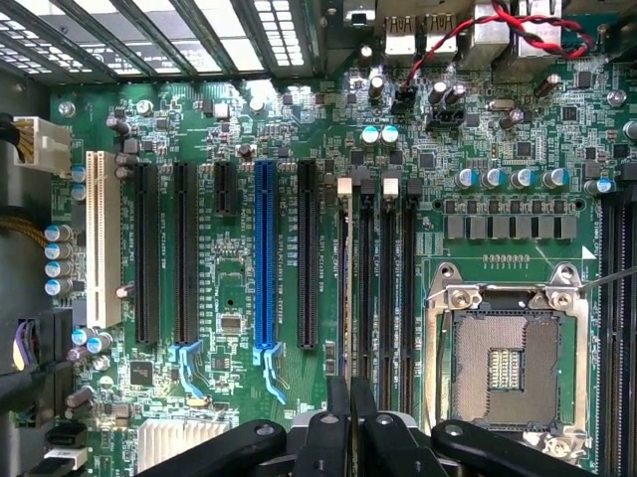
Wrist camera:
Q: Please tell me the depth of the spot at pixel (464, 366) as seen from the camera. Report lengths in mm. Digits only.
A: 190
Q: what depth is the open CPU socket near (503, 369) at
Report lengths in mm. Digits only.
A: 188
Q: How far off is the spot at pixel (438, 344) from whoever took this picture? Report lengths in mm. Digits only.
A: 191
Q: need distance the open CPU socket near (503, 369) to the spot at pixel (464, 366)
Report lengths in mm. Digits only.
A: 19
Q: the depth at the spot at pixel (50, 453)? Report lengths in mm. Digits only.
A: 199
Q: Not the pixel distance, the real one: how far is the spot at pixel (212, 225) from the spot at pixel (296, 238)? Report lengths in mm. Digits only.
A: 43
